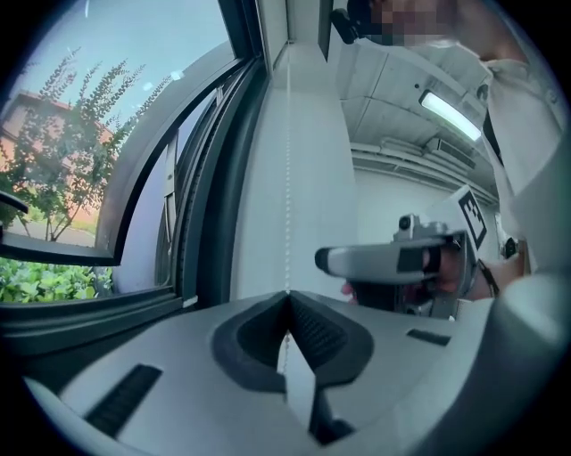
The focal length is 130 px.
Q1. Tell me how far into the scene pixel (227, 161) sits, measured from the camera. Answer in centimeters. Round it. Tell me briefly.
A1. The camera is 24cm from pixel (227, 161).

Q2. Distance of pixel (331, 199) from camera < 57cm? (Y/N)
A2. Y

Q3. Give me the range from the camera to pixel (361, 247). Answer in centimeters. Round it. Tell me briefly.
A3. That's 9cm.

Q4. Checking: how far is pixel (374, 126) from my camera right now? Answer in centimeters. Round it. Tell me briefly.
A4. It's roughly 143cm from the lens.

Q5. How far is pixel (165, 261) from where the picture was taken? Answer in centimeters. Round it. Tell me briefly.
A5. That's 20cm.

